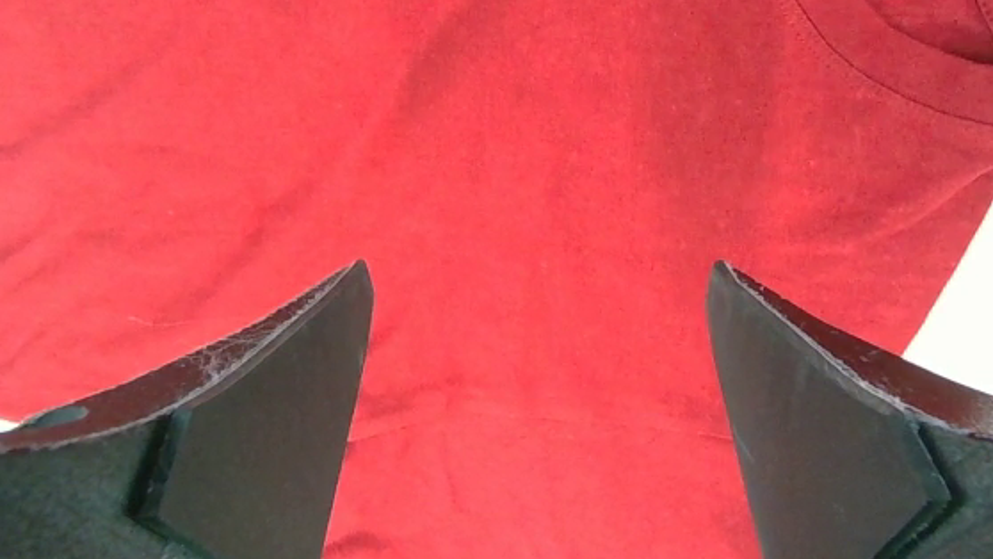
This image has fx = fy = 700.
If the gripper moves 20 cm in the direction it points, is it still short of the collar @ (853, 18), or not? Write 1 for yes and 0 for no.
0
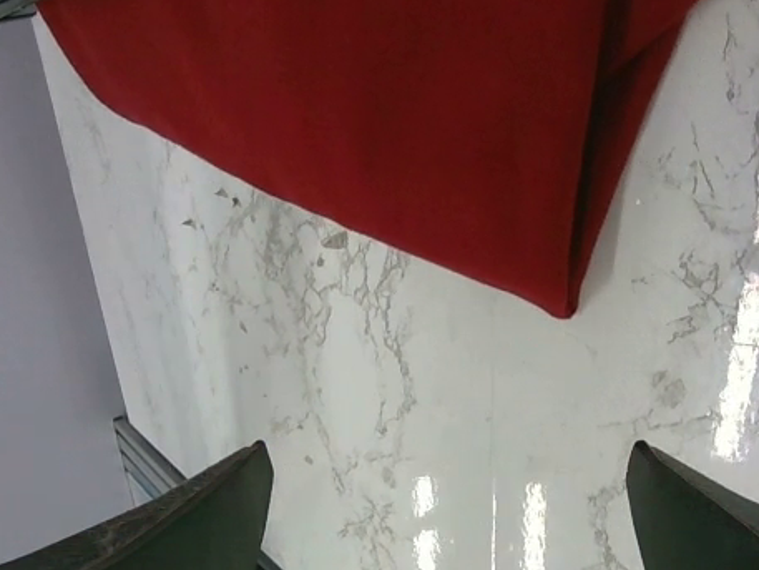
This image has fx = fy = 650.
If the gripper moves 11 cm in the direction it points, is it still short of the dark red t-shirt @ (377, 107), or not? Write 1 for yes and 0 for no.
1
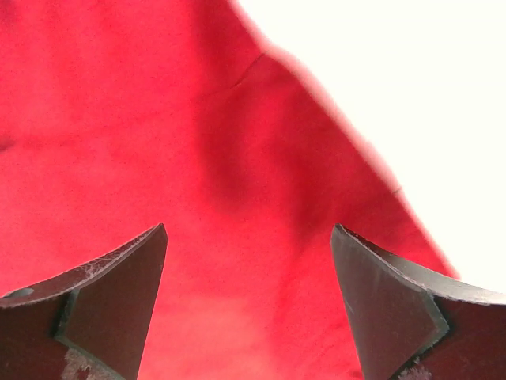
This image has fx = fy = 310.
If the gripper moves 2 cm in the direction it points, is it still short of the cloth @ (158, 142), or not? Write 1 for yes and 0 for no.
1
